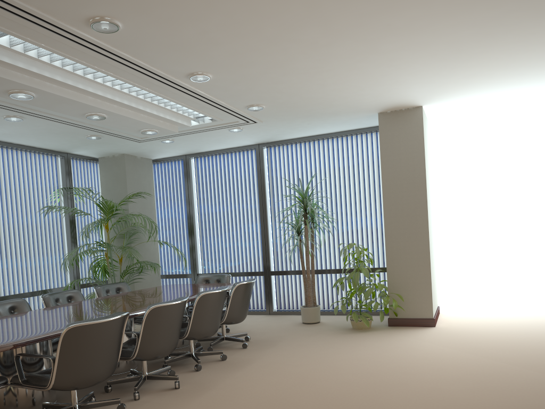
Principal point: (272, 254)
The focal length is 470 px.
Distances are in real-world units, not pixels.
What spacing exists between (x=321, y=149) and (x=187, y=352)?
14.1ft

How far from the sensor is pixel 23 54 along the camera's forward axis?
3.92 meters

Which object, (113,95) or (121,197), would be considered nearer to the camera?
(113,95)

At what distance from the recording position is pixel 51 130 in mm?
6433

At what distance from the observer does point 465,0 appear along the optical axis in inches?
136

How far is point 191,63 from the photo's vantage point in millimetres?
4357

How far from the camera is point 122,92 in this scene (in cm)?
504

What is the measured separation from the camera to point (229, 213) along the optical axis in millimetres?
8734

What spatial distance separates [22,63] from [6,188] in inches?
145

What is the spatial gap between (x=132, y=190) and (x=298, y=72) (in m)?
4.74

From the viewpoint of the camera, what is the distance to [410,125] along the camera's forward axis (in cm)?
648

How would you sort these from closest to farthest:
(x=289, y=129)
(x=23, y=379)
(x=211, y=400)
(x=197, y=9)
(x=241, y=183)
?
(x=197, y=9), (x=23, y=379), (x=211, y=400), (x=289, y=129), (x=241, y=183)

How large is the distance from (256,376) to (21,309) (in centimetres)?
293

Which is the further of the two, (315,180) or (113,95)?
(315,180)

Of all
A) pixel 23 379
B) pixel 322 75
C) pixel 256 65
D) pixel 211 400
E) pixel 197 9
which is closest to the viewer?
pixel 197 9

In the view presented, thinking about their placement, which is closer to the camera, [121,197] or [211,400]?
[211,400]

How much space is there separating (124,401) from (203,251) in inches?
197

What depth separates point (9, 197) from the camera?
7082 mm

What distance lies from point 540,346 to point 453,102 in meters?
3.31

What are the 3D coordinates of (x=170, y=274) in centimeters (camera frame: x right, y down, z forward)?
(-200, 39, 921)

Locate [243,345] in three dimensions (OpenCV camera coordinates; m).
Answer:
(-0.37, 1.15, 5.95)

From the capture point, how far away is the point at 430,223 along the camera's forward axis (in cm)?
686

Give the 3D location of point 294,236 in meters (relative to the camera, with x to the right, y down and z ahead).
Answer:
(0.33, -0.28, 7.09)
